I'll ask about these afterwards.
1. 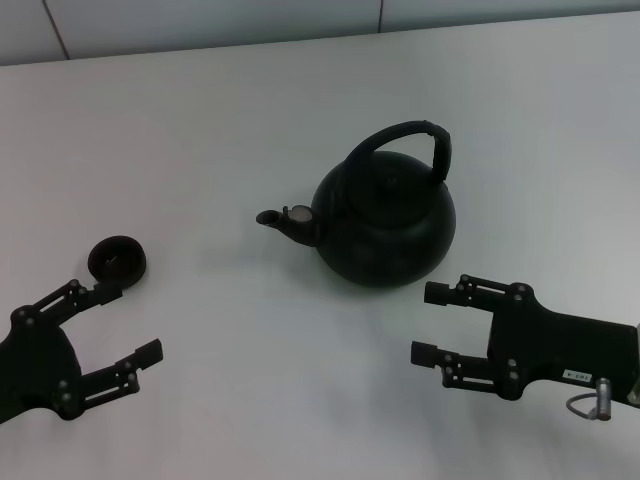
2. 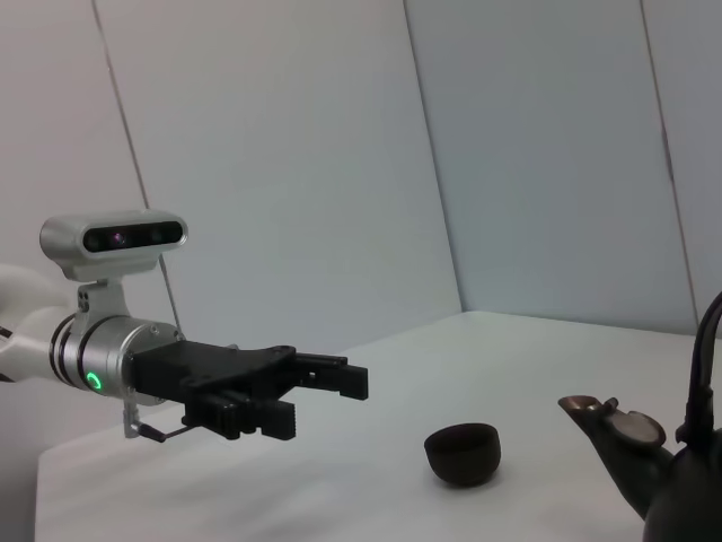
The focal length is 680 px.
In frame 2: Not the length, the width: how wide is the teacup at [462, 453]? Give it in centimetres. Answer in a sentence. The width of the teacup at [462, 453] is 5cm.
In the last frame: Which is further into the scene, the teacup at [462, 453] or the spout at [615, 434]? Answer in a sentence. Comparing how far the teacup at [462, 453] and the spout at [615, 434] are from the camera, the farther is the teacup.
